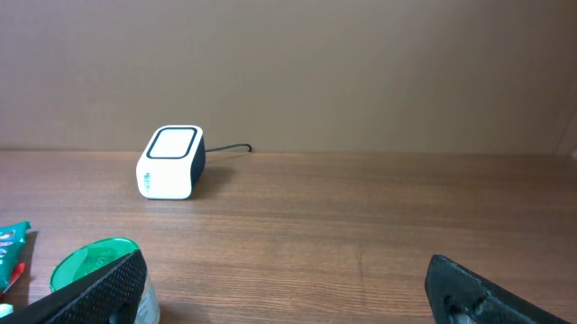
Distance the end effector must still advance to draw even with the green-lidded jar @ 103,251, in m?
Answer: 0.122
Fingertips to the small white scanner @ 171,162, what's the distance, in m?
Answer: 0.414
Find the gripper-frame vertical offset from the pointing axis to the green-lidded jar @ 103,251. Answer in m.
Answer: down 0.104
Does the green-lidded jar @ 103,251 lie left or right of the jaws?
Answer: left
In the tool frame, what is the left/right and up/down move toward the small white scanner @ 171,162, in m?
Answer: left 0.184, down 0.124
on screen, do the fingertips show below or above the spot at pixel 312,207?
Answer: below
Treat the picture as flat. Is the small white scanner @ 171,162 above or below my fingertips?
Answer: above
